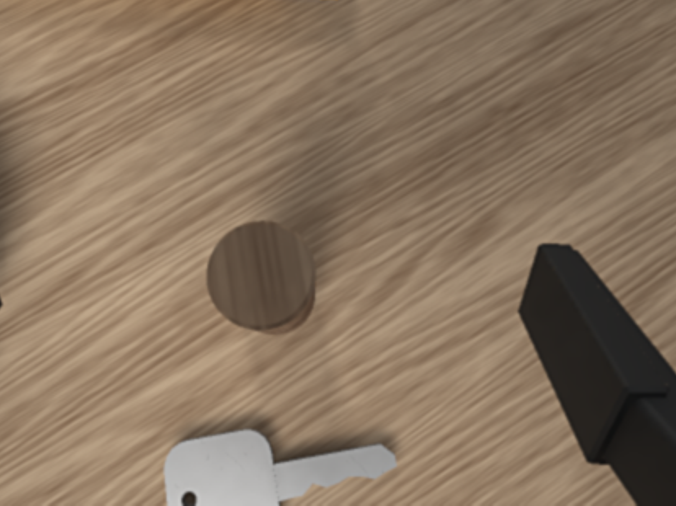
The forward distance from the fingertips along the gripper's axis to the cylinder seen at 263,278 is 8 millimeters.
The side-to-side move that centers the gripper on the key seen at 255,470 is 4 millimeters left.
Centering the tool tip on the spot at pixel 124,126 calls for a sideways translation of 49 millimeters left.
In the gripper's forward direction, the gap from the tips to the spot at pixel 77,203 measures 59 millimeters.
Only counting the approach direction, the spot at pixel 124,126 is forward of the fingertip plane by 78 millimeters.
